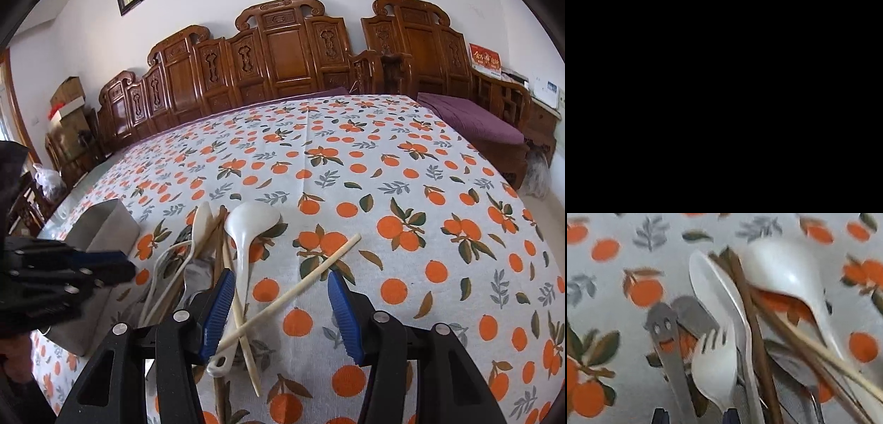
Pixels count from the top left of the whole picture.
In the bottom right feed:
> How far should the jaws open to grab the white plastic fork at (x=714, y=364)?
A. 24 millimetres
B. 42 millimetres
A.
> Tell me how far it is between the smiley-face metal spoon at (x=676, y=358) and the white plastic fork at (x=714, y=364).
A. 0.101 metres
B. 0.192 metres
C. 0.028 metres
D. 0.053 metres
C.
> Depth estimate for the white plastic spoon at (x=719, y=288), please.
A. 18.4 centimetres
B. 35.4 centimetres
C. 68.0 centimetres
A.
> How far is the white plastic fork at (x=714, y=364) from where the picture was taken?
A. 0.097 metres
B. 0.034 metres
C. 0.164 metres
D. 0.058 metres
C.
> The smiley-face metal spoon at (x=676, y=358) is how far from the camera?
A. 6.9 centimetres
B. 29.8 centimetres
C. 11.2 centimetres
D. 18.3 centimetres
D.
